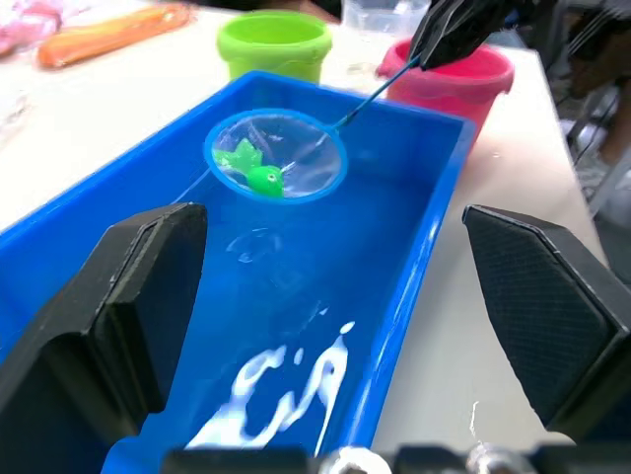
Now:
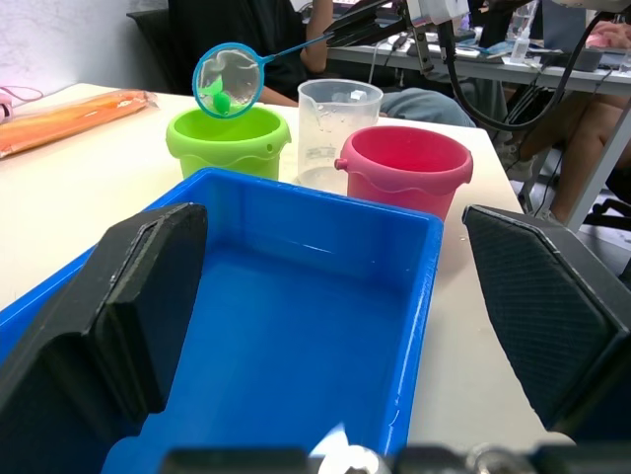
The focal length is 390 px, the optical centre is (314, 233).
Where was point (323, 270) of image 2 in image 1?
[358, 171]
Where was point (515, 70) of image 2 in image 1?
out of view
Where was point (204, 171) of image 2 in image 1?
[251, 74]
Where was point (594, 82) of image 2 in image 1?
out of view
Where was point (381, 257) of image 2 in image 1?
[413, 159]
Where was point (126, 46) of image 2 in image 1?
out of view
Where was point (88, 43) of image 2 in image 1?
out of view
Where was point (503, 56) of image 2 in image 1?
out of view
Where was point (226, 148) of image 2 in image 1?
[271, 52]
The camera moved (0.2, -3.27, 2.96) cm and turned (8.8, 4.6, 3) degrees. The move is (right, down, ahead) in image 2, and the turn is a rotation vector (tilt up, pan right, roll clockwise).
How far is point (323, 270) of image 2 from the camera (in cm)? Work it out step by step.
Same point in image 1: (358, 171)
Lens distortion: small
Corrected for the turn = (358, 171) rotated by (-8.8, -4.6, -3) degrees = (324, 230)
Shift in y = 230 - 270 = -40 px
Pixels from centre = 230 - 233 = -3 px
Depth = (focal length * move down - pixels from centre * move ahead) / shift = (390 * (-3.27) - (-3) * 2.96) / (-40) = (-1275.3 - (-8.88)) / (-40) = -1266.42 / (-40) = 31.7 cm
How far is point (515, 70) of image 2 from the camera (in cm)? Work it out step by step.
Same point in image 1: out of view, so can't triangulate
Estimated depth ≈ 98.7 cm
